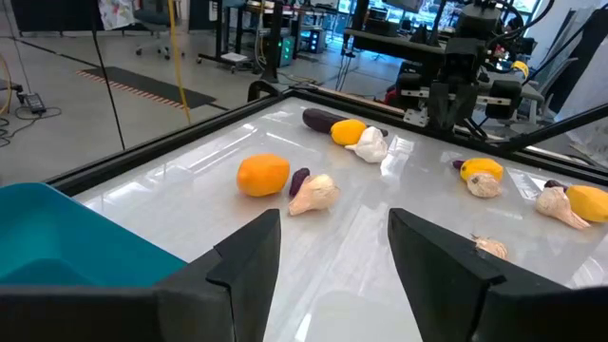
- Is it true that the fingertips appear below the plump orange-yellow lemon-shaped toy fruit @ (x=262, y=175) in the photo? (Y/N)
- Y
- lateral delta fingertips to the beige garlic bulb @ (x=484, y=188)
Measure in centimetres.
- right by 26.2 cm
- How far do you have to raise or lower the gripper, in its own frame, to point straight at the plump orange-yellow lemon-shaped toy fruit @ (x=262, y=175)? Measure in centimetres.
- down by 6.8 cm
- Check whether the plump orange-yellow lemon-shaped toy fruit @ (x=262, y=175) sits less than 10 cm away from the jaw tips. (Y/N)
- N
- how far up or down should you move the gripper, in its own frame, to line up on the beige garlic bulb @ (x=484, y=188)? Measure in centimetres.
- down by 12.5 cm
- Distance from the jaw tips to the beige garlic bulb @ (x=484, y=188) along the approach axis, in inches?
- about 13.3 in
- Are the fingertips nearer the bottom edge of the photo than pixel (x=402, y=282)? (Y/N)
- N
